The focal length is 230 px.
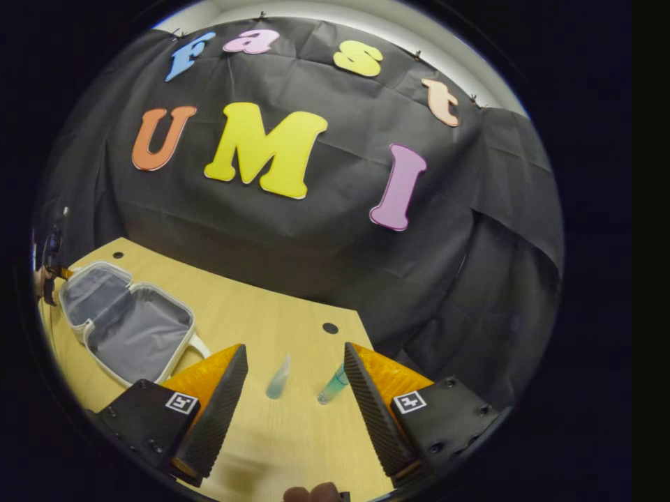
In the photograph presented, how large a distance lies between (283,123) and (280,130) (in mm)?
31

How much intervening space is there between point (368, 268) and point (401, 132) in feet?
1.794

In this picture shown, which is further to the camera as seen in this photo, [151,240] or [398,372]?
[151,240]

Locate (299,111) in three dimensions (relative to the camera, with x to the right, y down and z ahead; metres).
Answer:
(-0.093, -0.515, 0.571)

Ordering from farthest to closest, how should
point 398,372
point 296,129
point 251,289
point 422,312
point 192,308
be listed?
point 422,312 → point 251,289 → point 296,129 → point 192,308 → point 398,372

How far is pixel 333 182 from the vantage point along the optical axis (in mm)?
630

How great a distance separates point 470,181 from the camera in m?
0.757

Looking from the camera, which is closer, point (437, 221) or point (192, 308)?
point (192, 308)

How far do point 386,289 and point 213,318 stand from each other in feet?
1.934

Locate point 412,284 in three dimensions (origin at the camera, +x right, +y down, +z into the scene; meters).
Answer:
(0.300, 0.144, 0.798)

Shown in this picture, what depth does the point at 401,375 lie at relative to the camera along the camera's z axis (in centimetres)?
9.6

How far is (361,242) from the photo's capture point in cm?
70.1

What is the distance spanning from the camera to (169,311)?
398mm

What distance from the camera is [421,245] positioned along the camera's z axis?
760mm

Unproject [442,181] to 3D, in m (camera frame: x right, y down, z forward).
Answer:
(0.412, -0.290, 0.714)

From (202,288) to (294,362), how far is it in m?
0.392

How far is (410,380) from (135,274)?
2.621 ft

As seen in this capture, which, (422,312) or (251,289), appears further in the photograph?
(422,312)

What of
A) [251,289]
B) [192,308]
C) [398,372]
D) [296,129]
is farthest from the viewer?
[251,289]

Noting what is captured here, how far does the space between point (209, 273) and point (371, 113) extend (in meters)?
0.859

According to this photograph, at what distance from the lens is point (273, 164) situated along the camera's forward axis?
60.7 cm

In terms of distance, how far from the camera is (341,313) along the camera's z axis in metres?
0.740

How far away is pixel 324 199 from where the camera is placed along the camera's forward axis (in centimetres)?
63.9
